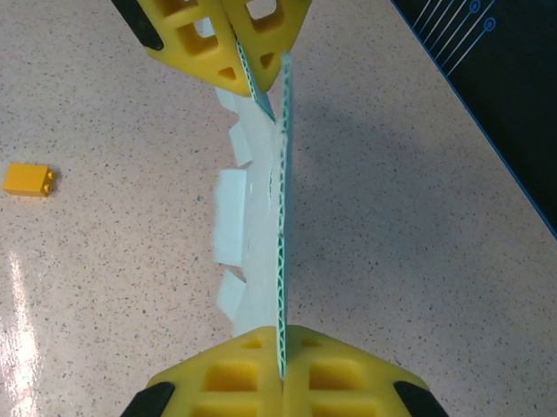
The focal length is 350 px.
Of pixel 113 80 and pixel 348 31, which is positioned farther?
pixel 348 31

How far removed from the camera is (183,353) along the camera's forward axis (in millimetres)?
343

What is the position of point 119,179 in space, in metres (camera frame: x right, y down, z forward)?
(-0.184, -0.033, 0.404)

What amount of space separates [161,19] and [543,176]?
548 mm

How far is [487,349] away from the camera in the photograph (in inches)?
15.36

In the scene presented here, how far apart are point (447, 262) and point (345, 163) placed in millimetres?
175

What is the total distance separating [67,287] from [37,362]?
0.234 feet

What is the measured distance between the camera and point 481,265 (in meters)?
0.431

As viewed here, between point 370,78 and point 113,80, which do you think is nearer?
point 113,80

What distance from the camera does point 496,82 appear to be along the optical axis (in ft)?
1.632

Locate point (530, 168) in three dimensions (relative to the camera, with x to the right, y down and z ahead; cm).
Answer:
(35.5, -5.7, 48.9)

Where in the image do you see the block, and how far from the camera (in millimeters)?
(28,180), 372 millimeters

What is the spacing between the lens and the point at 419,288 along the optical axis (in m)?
0.406

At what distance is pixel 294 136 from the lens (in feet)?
1.522

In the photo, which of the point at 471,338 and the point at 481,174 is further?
the point at 481,174

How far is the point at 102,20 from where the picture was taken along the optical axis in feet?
1.621

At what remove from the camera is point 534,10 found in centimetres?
42.9

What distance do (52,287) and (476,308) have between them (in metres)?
0.468
